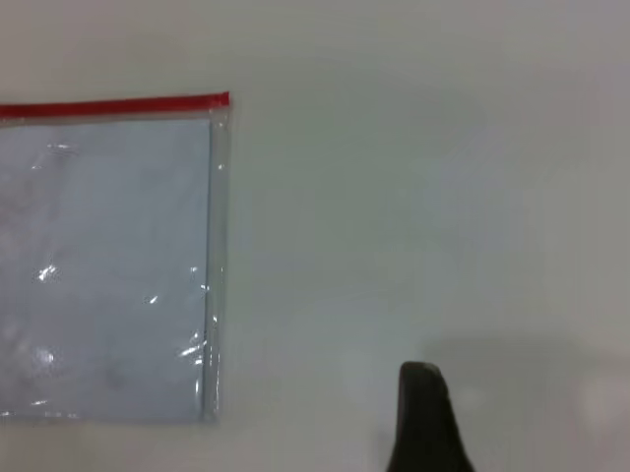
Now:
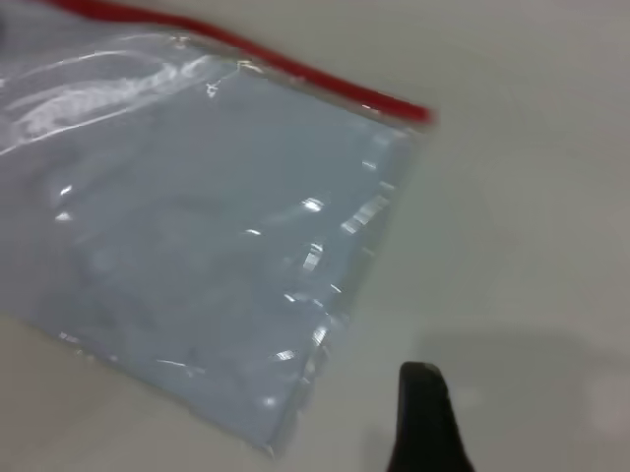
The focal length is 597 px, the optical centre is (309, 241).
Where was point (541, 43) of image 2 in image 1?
[352, 49]
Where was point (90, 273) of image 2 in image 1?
[23, 362]
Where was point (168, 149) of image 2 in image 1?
[63, 231]
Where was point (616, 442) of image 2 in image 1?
[510, 355]
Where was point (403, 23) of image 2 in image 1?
[235, 65]
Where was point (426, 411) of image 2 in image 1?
on the gripper
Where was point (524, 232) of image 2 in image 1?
[384, 207]
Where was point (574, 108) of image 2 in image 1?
[394, 94]
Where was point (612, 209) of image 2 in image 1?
[448, 166]
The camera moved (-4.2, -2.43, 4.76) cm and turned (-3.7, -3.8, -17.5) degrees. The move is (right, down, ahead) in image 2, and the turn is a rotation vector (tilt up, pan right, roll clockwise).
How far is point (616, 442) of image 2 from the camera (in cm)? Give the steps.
Match in image 1: (510, 355)
Lens distortion: small
With the camera's turn undone = (510, 355) rotated by (3.7, 3.8, 17.5) degrees = (513, 380)
Shift in x = 513 − 616 = -103 px
Pixels from centre = 513 − 309 = 204 px
Depth = (focal length × move right − pixels from centre × move ahead) ÷ shift = (597 × (-4.2) − 204 × 4.76) ÷ (-103) = (-2507.4 − 971.04) ÷ (-103) = -3478.44 ÷ (-103) = 33.8 cm
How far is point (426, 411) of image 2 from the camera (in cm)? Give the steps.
Match in image 1: it moves with the camera, so can't triangulate
Estimated depth ≈ 10.3 cm
